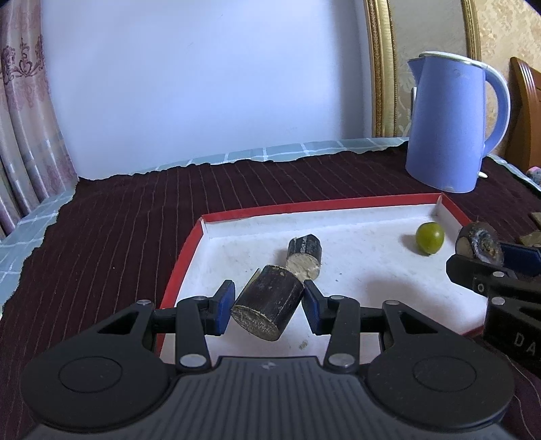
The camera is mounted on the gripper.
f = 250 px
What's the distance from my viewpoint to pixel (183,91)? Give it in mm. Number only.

717

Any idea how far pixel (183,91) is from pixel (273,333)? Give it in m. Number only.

0.824

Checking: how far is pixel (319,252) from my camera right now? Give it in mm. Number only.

234

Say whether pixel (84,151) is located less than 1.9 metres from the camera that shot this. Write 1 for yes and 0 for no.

1

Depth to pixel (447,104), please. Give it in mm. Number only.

285

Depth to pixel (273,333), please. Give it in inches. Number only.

4.7

